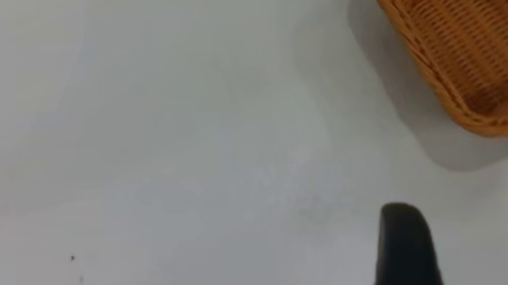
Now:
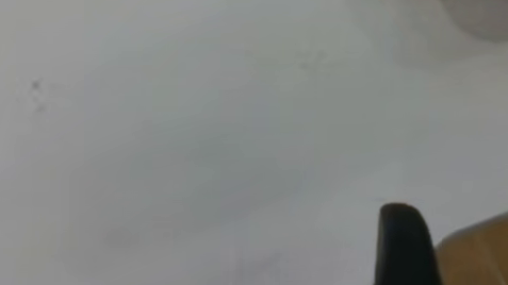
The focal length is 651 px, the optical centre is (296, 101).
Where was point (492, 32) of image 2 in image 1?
[461, 176]
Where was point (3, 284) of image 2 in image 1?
out of view
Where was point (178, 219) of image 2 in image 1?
out of view
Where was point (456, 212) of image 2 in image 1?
out of view
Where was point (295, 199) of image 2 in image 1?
out of view
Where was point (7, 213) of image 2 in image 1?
out of view
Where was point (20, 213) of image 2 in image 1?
out of view
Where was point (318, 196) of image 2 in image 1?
out of view
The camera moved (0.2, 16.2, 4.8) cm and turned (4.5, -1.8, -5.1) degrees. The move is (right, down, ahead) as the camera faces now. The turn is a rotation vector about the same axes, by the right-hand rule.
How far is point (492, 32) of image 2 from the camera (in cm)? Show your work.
Same point in image 1: (461, 176)
Lens distortion: small
Without the rotation = (461, 176) rotated by (-4.5, 1.8, 5.1) degrees = (475, 245)
Parallax in y = 245 - 32 = 213 px
Pixels from centre = 245 - 101 = 144 px
Depth = (focal length * move down - pixels from centre * move ahead) / parallax = (651 * 16.2 - 144 * 4.8) / 213 = (10546.2 - 691.2) / 213 = 9855 / 213 = 46.3 cm
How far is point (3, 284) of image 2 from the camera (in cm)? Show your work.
Same point in image 1: out of view, so can't triangulate
Estimated depth: about 39.4 cm
